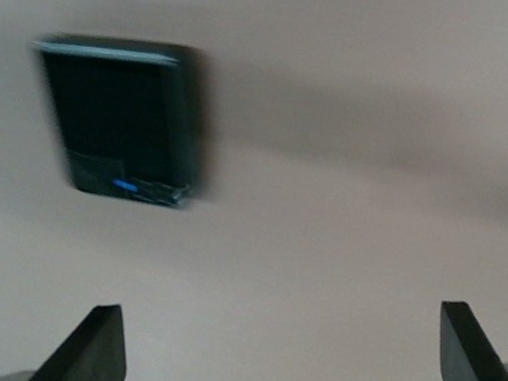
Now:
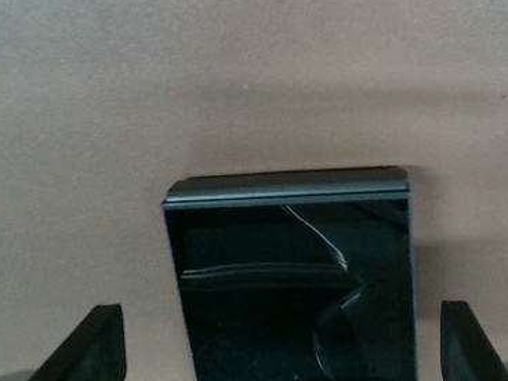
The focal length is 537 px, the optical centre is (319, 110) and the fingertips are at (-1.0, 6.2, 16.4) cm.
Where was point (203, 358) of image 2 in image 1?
[68, 148]
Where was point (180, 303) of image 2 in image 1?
[55, 113]
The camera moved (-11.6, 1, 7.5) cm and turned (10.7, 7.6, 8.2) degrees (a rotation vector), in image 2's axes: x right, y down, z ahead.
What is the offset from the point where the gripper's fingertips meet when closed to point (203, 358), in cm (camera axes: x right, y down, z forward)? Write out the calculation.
In image 1: (68, 148)
Lens distortion: small
Without the rotation = (68, 148) rotated by (-10.7, -7.6, -8.2) degrees = (-21, 304)
Parallax in x = -21 - 203 = -224 px
Pixels from centre = -21 - 319 = -340 px
Depth = (focal length × move right - pixels from centre × move ahead) / parallax = (537 × (-11.6) - (-340) × 7.5) / (-224) = (-6229.2 - (-2550)) / (-224) = -3679.2 / (-224) = 16.4 cm
Right of the camera = (x - centre x) × depth / focal length = (203 - 319) × 16.4 / 537 = -3.5 cm
Down from the camera = (y - centre y) × depth / focal length = (358 - 110) × 16.4 / 537 = 7.6 cm
From the fingertips = (right, down, depth) - fingertips = (-3.5, 7.6, 16.4) - (-1.0, 6.2, 16.4) = (-2.5, 1.4, 0.0) cm
Between the fingers? maybe
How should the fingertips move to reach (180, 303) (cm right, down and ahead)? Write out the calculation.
In image 1: (55, 113)
Lens distortion: small
Without the rotation = (55, 113) rotated by (-10.7, -7.6, -8.2) degrees = (-38, 266)
Parallax in x = -38 - 180 = -218 px
Pixels from centre = -38 - 319 = -357 px
Depth = (focal length × move right - pixels from centre × move ahead) / parallax = (537 × (-11.6) - (-357) × 7.5) / (-218) = (-6229.2 - (-2677.5)) / (-218) = -3551.7 / (-218) = 16.3 cm
Right of the camera = (x - centre x) × depth / focal length = (180 - 319) × 16.3 / 537 = -4.2 cm
Down from the camera = (y - centre y) × depth / focal length = (303 - 110) × 16.3 / 537 = 5.9 cm
From the fingertips = (right, down, depth) - fingertips = (-4.2, 5.9, 16.3) - (-1.0, 6.2, 16.4) = (-3.2, -0.3, -0.1) cm
Between the fingers? maybe
